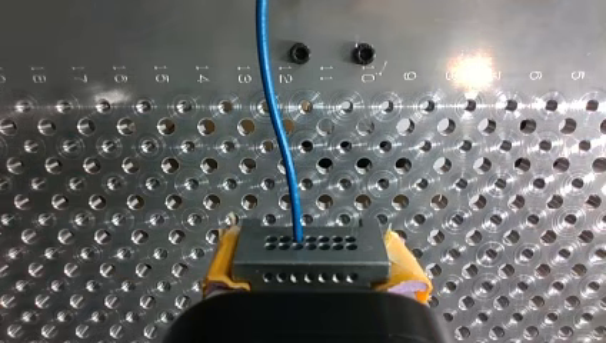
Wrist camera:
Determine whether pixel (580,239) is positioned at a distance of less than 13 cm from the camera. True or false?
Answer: False
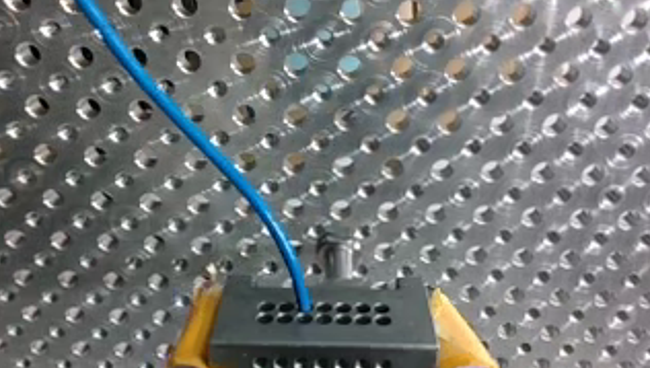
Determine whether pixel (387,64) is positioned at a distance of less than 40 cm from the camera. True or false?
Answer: True
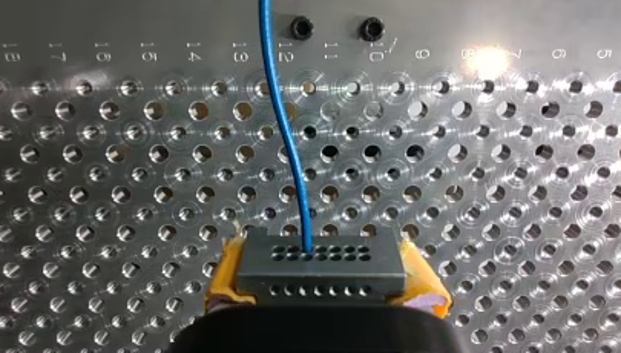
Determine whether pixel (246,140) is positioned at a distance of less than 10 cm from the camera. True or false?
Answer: False
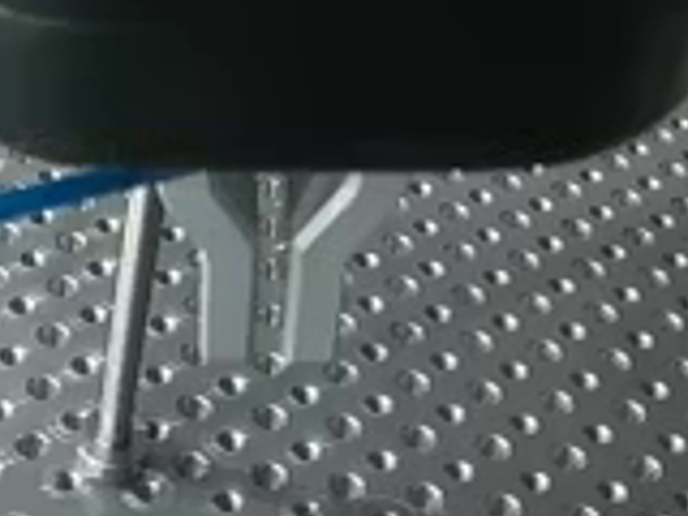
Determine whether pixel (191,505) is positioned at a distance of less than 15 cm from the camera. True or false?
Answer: False
